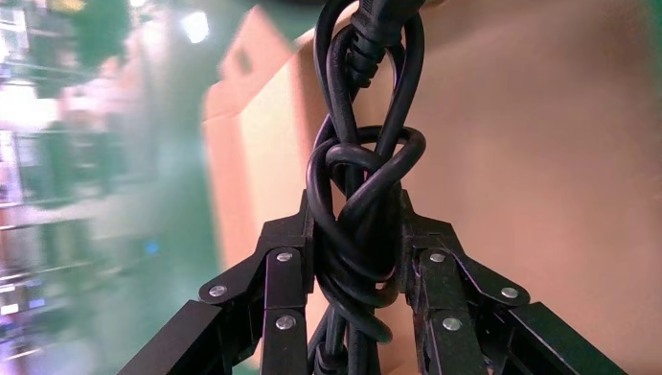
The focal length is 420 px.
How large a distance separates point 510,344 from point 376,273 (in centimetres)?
4.8

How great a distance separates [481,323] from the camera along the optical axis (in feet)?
0.372

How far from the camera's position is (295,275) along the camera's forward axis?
11.1cm

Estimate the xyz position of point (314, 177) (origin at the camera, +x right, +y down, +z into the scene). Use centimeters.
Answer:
(-0.6, -0.3, 14.2)

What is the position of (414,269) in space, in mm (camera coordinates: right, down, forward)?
(25, 25, 125)

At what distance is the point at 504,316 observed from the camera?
105 mm

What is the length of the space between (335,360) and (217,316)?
2.66 inches

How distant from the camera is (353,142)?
0.467 ft

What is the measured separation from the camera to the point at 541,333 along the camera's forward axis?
0.309 feet

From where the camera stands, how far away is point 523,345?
0.324 feet

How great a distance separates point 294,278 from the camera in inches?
4.32

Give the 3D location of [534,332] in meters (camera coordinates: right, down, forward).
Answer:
(0.047, 0.033, 0.095)

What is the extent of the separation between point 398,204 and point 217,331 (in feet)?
0.253

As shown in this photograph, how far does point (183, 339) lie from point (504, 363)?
0.265 feet

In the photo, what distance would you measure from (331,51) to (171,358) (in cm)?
10.3

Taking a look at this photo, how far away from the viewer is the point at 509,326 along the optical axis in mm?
103

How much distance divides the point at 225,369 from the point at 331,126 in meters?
0.087

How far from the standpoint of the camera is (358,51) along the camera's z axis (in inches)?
5.43
